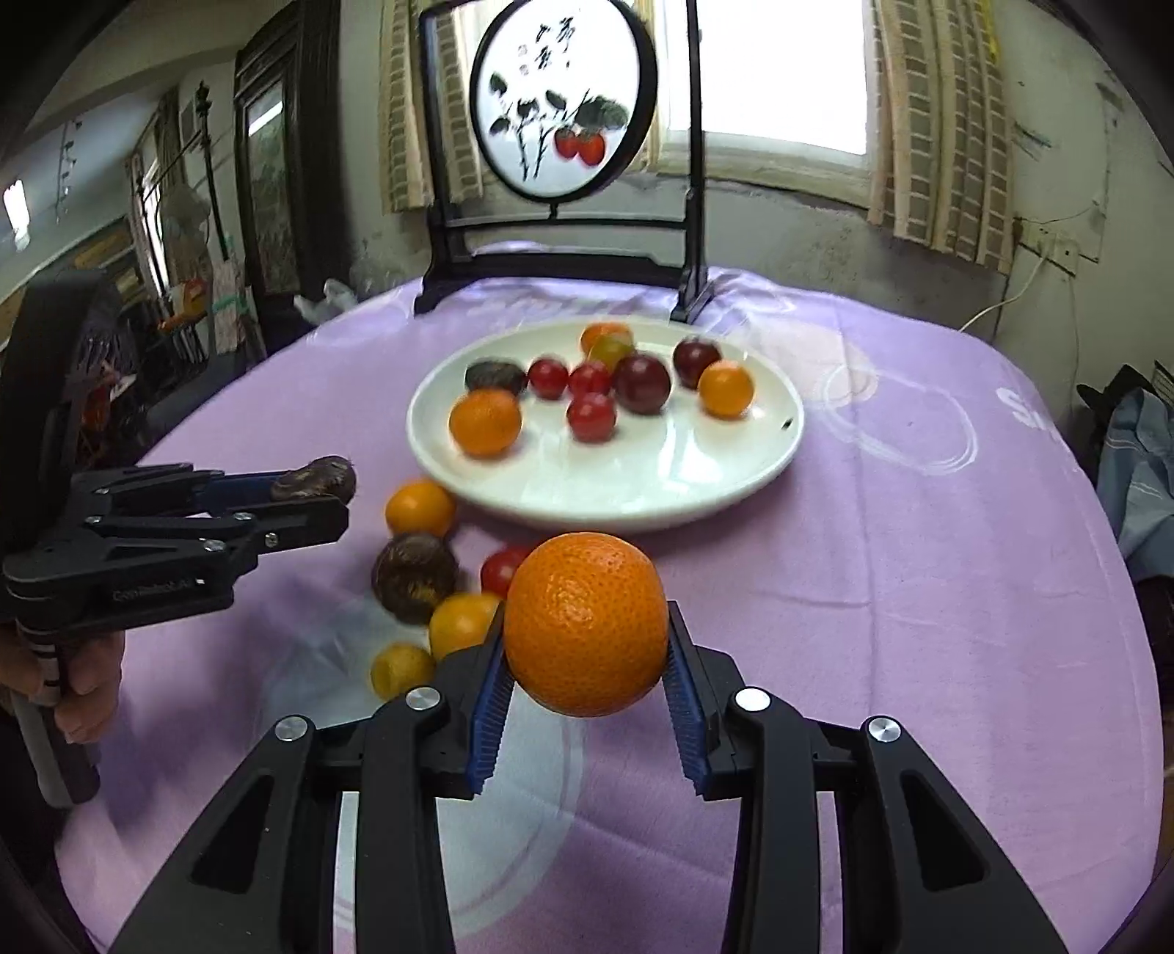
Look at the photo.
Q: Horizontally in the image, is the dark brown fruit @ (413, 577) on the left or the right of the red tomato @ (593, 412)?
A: Left
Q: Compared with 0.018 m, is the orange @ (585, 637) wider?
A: Yep
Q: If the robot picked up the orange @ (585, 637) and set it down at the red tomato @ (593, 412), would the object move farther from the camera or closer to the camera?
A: Farther
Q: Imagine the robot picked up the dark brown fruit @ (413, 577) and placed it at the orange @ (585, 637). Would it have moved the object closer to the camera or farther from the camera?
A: Closer
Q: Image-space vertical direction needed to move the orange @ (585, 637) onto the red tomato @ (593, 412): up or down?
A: Up
